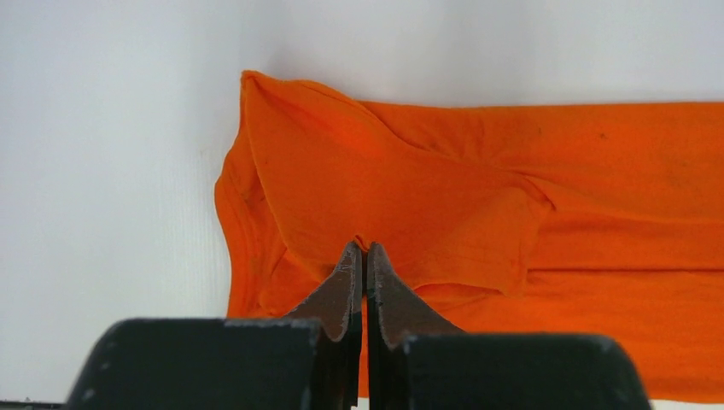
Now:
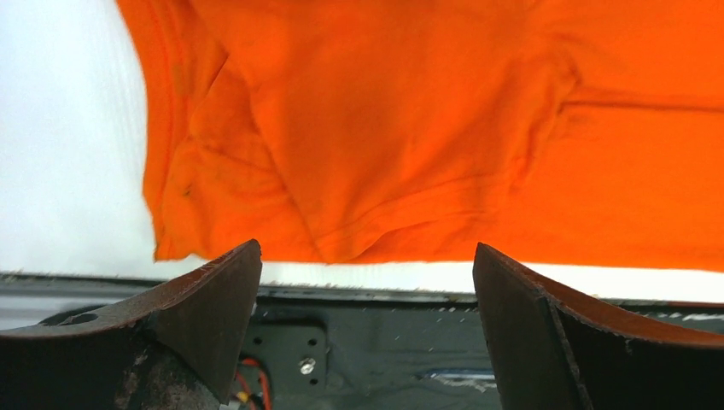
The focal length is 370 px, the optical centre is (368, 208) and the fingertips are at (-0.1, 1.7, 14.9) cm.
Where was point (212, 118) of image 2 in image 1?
[274, 292]
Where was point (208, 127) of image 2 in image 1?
[271, 298]
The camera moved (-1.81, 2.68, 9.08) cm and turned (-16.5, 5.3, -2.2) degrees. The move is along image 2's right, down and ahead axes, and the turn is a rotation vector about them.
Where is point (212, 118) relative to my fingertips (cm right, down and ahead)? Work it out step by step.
Match in image 1: (274, 292)
Lens distortion: small
Corrected for the turn = (274, 292) rotated by (16.5, -5.3, 2.2) degrees = (238, 180)
Shift in y = 180 − 118 = 62 px
Pixels from centre = 180 − 208 = -28 px
Depth = (focal length × move down − pixels from centre × move ahead) / shift = (370 × 2.68 − (-28) × 9.08) / 62 = (991.6 − (-254.24)) / 62 = 1245.84 / 62 = 20.1 cm
Right of the camera = (x − centre x) × depth / focal length = (212 − 368) × 20.1 / 370 = -8.5 cm
Down from the camera = (y − centre y) × depth / focal length = (118 − 208) × 20.1 / 370 = -4.9 cm
From the fingertips = (right, down, depth) − fingertips = (-8.5, -4.9, 20.1) − (-0.1, 1.7, 14.9) = (-8.4, -6.6, 5.2) cm
If I closed now, would that point be between the fingertips? no
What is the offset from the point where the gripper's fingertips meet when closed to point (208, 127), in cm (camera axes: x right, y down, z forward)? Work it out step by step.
Match in image 1: (271, 298)
Lens distortion: small
Corrected for the turn = (271, 298) rotated by (16.5, -5.3, 2.2) degrees = (235, 186)
Shift in y = 186 − 127 = 59 px
Pixels from centre = 186 − 208 = -22 px
Depth = (focal length × move down − pixels from centre × move ahead) / shift = (370 × 2.68 − (-22) × 9.08) / 59 = (991.6 − (-199.76)) / 59 = 1191.36 / 59 = 20.2 cm
Right of the camera = (x − centre x) × depth / focal length = (208 − 368) × 20.2 / 370 = -8.7 cm
Down from the camera = (y − centre y) × depth / focal length = (127 − 208) × 20.2 / 370 = -4.4 cm
From the fingertips = (right, down, depth) − fingertips = (-8.7, -4.4, 20.2) − (-0.1, 1.7, 14.9) = (-8.6, -6.1, 5.3) cm
If I closed now, would that point be between the fingertips? no
